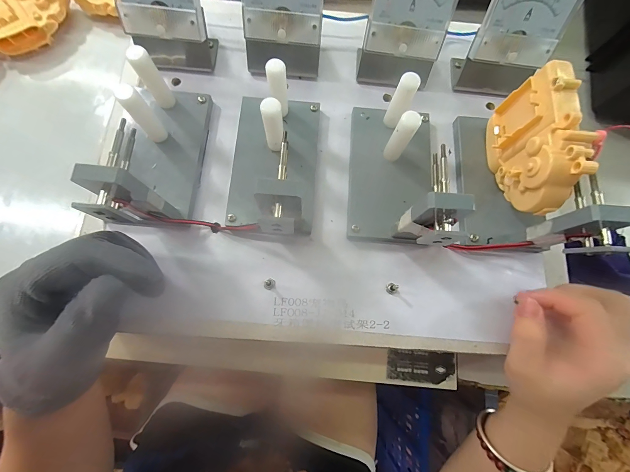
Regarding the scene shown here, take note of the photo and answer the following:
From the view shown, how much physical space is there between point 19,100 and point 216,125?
26.8 centimetres

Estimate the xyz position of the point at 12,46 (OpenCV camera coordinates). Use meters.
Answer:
(-0.342, -0.214, 0.329)

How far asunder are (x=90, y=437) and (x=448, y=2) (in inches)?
18.04

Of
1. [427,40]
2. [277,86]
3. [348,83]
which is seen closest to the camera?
[277,86]

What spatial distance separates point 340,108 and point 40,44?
36.6cm

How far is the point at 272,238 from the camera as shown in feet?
0.779

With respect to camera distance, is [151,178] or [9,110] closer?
[151,178]

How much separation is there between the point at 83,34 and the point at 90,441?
17.34 inches

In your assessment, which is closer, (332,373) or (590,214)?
(590,214)

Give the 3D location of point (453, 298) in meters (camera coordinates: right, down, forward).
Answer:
(0.112, 0.051, 0.236)

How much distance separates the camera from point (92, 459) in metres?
0.257

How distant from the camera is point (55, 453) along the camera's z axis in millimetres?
224

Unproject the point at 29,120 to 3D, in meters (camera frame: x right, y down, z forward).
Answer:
(-0.333, -0.135, 0.340)

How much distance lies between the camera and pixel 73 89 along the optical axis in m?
0.356

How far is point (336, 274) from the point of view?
0.775 ft

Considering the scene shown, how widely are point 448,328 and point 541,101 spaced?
17.5cm

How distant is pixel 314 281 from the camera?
23.4 cm

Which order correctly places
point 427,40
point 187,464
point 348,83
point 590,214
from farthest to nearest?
point 187,464 → point 348,83 → point 427,40 → point 590,214

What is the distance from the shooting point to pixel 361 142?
0.257 metres

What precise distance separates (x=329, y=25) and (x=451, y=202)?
0.825 ft

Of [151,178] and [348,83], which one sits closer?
[151,178]

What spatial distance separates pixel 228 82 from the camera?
0.272 metres

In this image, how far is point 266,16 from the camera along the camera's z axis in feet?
0.779
